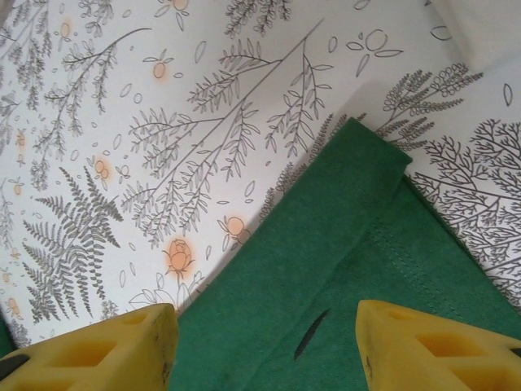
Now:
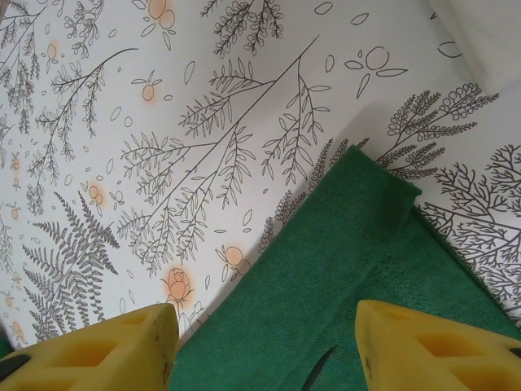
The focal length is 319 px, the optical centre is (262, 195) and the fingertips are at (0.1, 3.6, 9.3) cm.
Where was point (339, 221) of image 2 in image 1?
[336, 186]
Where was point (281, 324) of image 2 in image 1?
[278, 288]
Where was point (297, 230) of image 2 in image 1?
[297, 196]
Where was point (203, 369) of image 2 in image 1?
[201, 334]
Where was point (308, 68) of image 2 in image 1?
[312, 49]
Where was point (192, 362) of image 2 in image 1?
[190, 328]
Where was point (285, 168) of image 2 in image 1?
[287, 141]
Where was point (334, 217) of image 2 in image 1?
[332, 183]
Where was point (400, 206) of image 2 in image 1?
[392, 172]
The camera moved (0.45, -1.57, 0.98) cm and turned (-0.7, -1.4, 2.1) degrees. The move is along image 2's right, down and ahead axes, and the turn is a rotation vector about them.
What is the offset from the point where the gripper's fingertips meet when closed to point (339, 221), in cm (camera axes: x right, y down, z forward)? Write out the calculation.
Same point in image 1: (336, 186)
Lens distortion: small
With the camera's turn undone = (336, 186) rotated by (0.7, 1.4, -2.1) degrees = (344, 179)
Parallax in y = 179 − 221 = -42 px
Pixels from centre = 179 − 195 = -16 px
Depth = (focal length × move down − pixels from centre × move ahead) ÷ parallax = (319 × (-1.57) − (-16) × 0.98) ÷ (-42) = (-500.83 − (-15.68)) ÷ (-42) = -485.15 ÷ (-42) = 11.6 cm
Right of the camera = (x − centre x) × depth ÷ focal length = (339 − 262) × 11.6 ÷ 319 = 2.8 cm
Down from the camera = (y − centre y) × depth ÷ focal length = (221 − 195) × 11.6 ÷ 319 = 0.9 cm
From the fingertips = (right, down, depth) − fingertips = (2.8, 0.9, 11.6) − (0.1, 3.6, 9.3) = (2.7, -2.7, 2.3) cm
Would the fingertips close on that exact spot? no
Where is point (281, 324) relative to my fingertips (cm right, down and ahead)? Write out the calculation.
Same point in image 1: (278, 288)
Lens distortion: small
With the camera's turn undone = (278, 288) rotated by (0.7, 1.4, -2.1) degrees = (289, 283)
Parallax in y = 283 − 324 = -41 px
Pixels from centre = 283 − 195 = 88 px
Depth = (focal length × move down − pixels from centre × move ahead) ÷ parallax = (319 × (-1.57) − 88 × 0.98) ÷ (-41) = (-500.83 − 86.24) ÷ (-41) = -587.07 ÷ (-41) = 14.3 cm
Right of the camera = (x − centre x) × depth ÷ focal length = (281 − 262) × 14.3 ÷ 319 = 0.9 cm
Down from the camera = (y − centre y) × depth ÷ focal length = (324 − 195) × 14.3 ÷ 319 = 5.8 cm
From the fingertips = (right, down, depth) − fingertips = (0.9, 5.8, 14.3) − (0.1, 3.6, 9.3) = (0.8, 2.2, 5.0) cm
Would the fingertips close on that exact spot? no
